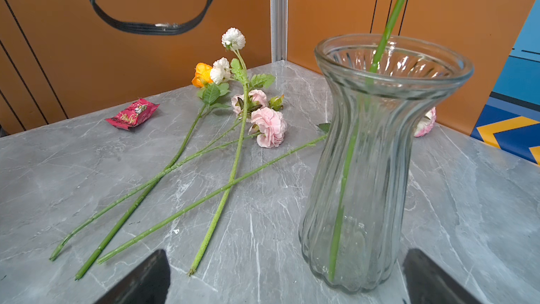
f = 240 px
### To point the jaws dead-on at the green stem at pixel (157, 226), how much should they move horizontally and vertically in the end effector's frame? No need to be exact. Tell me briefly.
It's 152 millimeters left and 142 millimeters down.

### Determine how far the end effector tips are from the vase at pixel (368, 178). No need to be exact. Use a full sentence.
The Euclidean distance from the gripper fingertips to the vase at pixel (368, 178) is 106 millimeters.

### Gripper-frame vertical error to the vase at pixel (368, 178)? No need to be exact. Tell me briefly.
It's 26 millimeters down in the gripper's frame.

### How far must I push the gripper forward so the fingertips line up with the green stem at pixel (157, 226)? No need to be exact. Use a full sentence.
Ignoring sideways offset, the green stem at pixel (157, 226) is ahead of the fingertips along the tool axis by 143 millimeters.

